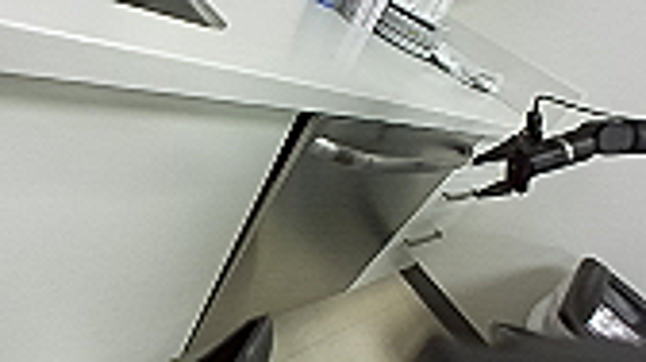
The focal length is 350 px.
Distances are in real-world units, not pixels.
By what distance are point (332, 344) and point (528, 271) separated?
31.21 inches

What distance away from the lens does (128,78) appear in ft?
0.981

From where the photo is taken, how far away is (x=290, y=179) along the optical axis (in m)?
0.572

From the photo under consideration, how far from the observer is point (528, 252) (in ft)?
4.348

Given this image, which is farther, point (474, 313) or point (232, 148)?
point (474, 313)

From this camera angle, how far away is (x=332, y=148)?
1.803 ft

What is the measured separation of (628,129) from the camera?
2.063ft

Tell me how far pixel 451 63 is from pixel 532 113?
1.961 feet

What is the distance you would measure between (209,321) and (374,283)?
925 mm

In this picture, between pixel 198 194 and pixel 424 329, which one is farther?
pixel 424 329

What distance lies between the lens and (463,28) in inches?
55.84

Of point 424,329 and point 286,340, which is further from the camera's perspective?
point 424,329

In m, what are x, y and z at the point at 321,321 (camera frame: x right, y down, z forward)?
(-0.005, 0.520, 1.290)

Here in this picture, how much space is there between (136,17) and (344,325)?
1246 millimetres

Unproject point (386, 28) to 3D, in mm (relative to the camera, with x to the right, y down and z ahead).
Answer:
(200, -476, 1092)

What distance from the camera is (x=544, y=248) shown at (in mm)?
1289

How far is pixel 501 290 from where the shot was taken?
1399mm

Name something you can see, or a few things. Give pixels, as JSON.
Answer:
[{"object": "dishwasher", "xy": [336, 232]}]
